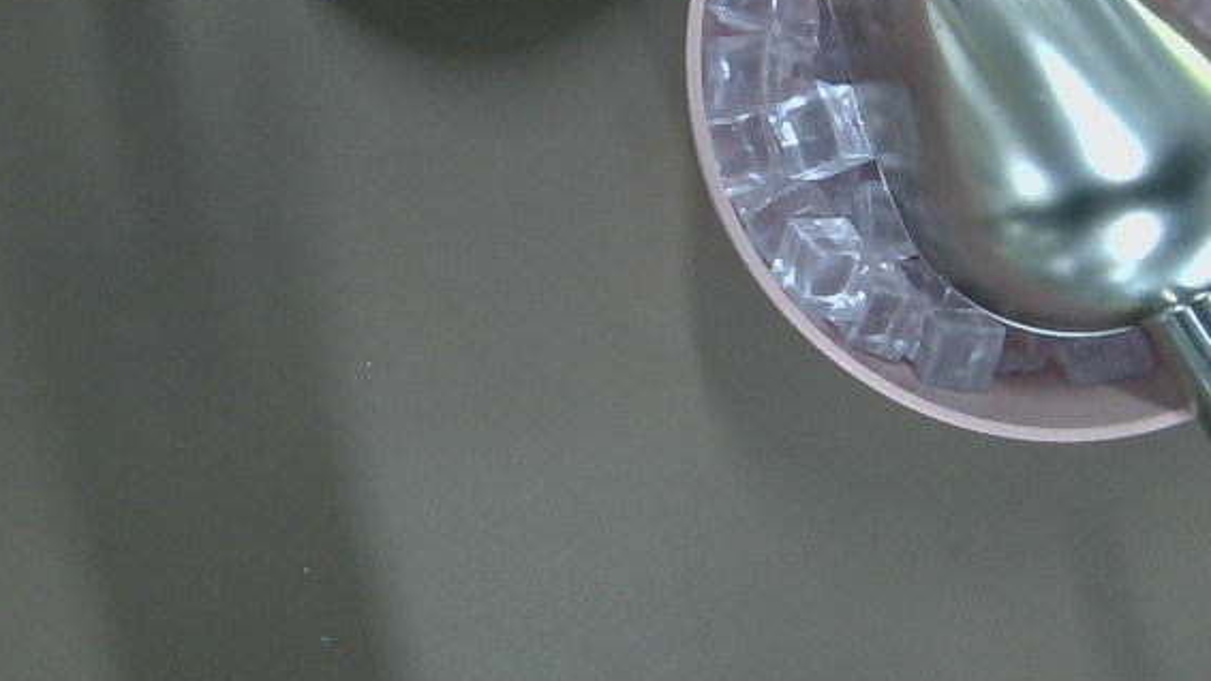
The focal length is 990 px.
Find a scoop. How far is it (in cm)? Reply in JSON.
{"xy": [1036, 93], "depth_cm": 26.1}
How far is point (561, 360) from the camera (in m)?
0.348
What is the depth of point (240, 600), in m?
0.344
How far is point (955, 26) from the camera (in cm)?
27.4
